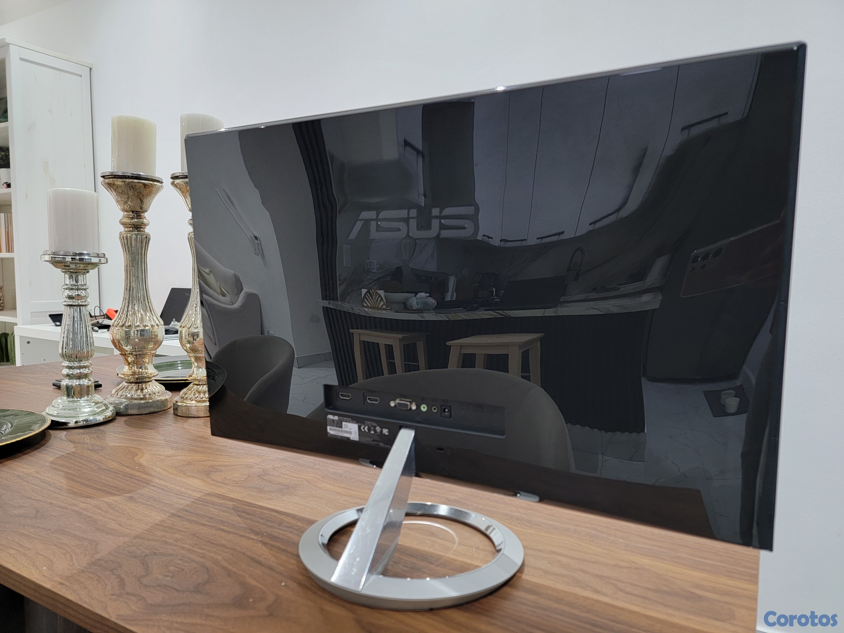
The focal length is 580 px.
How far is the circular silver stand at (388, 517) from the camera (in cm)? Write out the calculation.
Opposite edges: (392, 444), (517, 571)
True span ≈ 17.8 cm
Span in the image = √((517 - 392)² + (571 - 444)²) = 178 px
Depth = focal length · true span / span in the image = 580 · 17.8 / 178 = 58.0 cm
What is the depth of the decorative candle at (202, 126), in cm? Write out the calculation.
Opposite edges: (186, 113), (186, 172)
True span ≈ 11.6 cm
Span in the image = 172 - 113 = 59 px
Depth = focal length · true span / span in the image = 580 · 11.6 / 59 = 114.0 cm
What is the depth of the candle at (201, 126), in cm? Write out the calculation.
Opposite edges: (185, 113), (185, 173)
True span ≈ 11.6 cm
Span in the image = 173 - 113 = 60 px
Depth = focal length · true span / span in the image = 580 · 11.6 / 60 = 112.1 cm
